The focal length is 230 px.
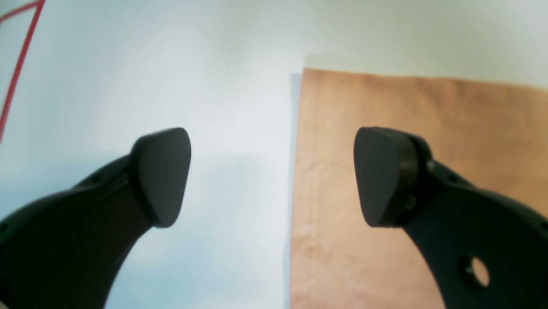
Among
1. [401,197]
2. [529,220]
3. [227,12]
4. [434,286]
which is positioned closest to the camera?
[529,220]

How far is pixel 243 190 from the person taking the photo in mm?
175

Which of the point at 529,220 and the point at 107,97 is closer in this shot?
the point at 529,220

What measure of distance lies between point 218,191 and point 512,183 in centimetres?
21.7

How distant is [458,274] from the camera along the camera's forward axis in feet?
0.197

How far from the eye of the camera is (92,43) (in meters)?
0.219

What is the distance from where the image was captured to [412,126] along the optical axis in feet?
0.593

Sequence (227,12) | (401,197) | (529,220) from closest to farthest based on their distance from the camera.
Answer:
(529,220)
(401,197)
(227,12)

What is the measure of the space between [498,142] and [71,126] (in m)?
0.346

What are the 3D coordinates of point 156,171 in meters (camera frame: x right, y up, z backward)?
(-0.041, -0.005, -0.078)

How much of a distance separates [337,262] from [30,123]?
283mm

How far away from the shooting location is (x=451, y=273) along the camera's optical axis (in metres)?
0.062

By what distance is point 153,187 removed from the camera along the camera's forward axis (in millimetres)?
75

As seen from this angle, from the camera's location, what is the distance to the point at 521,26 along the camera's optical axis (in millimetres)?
193

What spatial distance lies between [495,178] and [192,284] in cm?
23.2

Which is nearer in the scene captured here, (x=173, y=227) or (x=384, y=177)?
(x=384, y=177)

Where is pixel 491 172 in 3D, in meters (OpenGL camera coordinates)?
(0.158, -0.012, -0.170)

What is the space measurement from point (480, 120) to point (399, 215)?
0.163 metres

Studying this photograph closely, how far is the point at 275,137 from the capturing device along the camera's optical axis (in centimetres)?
18.3

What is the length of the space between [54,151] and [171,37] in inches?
5.51

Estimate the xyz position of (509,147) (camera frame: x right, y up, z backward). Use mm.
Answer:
(174, 7, -173)

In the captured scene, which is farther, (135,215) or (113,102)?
(113,102)

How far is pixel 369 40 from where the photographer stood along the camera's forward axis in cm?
19.8
